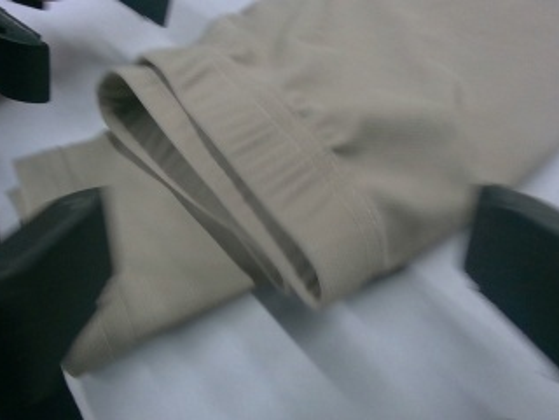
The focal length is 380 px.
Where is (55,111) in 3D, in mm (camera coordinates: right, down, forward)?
(-122, -54, 200)

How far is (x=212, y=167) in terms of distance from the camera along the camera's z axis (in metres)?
0.11

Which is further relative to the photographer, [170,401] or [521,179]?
[521,179]

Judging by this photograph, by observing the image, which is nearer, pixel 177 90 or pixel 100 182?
pixel 177 90

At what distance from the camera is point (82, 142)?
176mm

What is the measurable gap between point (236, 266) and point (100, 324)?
0.158ft

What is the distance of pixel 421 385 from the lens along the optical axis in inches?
4.11

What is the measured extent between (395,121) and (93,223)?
0.09 meters

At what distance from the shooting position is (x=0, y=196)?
0.17 metres

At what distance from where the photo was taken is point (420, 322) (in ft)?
0.37

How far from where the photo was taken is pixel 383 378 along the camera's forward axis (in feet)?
0.35

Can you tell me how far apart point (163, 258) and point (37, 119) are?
130 mm

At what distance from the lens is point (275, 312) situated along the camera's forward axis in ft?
0.40

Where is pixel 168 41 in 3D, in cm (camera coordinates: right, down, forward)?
(-6.5, -9.9, 22.0)

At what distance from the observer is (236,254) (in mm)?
131

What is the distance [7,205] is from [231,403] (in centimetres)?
13.9

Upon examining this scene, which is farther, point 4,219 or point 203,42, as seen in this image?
point 203,42
